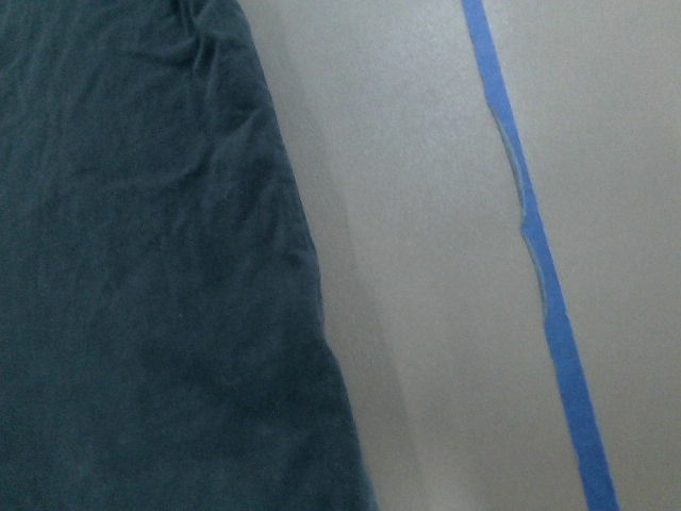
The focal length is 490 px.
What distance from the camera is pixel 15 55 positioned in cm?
29.3

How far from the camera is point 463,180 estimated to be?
0.216 m

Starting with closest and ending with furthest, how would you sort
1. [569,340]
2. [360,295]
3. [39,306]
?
1. [569,340]
2. [360,295]
3. [39,306]

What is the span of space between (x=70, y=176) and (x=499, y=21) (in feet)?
0.753

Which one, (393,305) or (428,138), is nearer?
(393,305)

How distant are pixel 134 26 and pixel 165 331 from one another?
18.4 centimetres

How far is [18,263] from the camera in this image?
0.241m

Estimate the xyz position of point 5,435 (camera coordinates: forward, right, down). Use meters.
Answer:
(0.211, -0.145, 0.079)

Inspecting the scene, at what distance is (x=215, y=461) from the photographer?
0.190 m

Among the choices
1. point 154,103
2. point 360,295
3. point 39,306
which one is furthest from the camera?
point 154,103

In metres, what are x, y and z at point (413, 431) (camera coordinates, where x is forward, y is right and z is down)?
(0.185, 0.027, 0.067)

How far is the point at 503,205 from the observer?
0.683 feet

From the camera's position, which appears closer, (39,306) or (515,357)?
(515,357)

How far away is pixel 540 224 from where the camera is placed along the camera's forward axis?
0.665 ft

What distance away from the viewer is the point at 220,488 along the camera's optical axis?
0.186 meters

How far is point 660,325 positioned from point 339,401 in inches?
4.80

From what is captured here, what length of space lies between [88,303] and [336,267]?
0.115 m

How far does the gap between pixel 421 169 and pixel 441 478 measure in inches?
4.98

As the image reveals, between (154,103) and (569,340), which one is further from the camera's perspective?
(154,103)

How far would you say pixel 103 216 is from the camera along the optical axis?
0.790 feet

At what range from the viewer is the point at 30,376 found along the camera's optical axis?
219 mm

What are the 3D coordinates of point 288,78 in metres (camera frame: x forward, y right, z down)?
(0.252, -0.027, -0.090)

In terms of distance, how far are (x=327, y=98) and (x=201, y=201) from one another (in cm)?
8.0
